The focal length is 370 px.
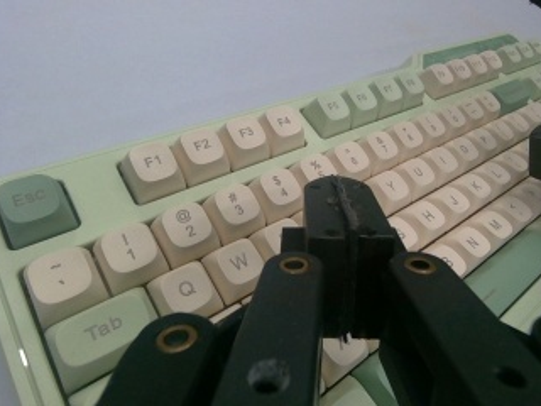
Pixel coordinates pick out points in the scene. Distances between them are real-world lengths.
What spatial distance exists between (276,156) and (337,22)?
0.654 ft

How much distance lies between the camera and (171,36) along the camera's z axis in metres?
0.24

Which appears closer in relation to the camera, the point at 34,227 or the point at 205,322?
the point at 205,322

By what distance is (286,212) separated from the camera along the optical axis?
0.14m

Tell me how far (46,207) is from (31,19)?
174 mm

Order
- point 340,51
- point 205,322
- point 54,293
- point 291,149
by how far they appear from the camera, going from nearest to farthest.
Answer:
point 205,322, point 54,293, point 291,149, point 340,51

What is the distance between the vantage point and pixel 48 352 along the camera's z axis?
0.10 metres

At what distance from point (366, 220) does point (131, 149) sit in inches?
3.43

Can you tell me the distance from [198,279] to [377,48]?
0.25 metres

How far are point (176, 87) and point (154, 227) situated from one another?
0.392 feet

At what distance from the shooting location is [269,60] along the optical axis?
249 mm

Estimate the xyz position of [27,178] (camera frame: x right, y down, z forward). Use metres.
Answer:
(-0.073, -0.007, 0.116)

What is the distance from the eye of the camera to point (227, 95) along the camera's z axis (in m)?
0.22

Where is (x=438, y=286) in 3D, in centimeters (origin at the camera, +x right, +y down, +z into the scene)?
(3.1, 1.5, 6.5)

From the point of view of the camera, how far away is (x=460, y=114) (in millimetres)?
191

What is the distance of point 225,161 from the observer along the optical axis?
0.465ft

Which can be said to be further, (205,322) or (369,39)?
(369,39)

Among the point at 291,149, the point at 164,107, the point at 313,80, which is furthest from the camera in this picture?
the point at 313,80

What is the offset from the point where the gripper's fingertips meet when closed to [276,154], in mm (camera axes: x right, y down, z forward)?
(-15, -22, 45)

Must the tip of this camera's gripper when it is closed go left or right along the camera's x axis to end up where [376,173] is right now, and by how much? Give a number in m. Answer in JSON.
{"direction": "right", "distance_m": 0.030}

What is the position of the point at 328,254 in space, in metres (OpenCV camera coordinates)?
(0.013, 0.011, 0.078)

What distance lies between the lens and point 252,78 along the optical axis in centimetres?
23.3

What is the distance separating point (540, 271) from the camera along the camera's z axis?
5.87 inches

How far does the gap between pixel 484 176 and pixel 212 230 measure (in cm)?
13.5

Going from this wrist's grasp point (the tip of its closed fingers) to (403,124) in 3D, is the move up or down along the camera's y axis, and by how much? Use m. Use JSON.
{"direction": "up", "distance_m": 0.040}

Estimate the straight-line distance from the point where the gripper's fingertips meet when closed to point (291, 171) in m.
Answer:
0.04

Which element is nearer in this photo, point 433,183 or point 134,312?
point 134,312
